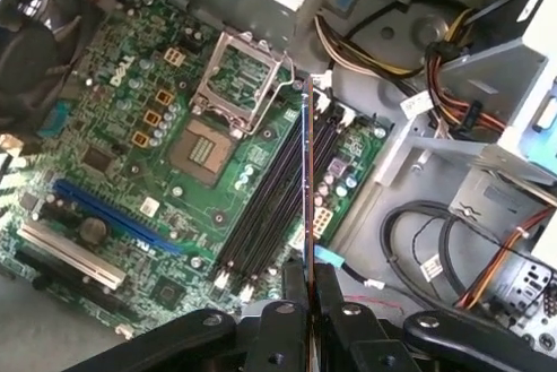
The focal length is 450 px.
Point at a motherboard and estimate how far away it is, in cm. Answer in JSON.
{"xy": [153, 210], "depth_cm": 34.6}
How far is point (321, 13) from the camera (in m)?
0.323
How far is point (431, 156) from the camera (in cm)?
35.1
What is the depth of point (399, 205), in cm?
35.7
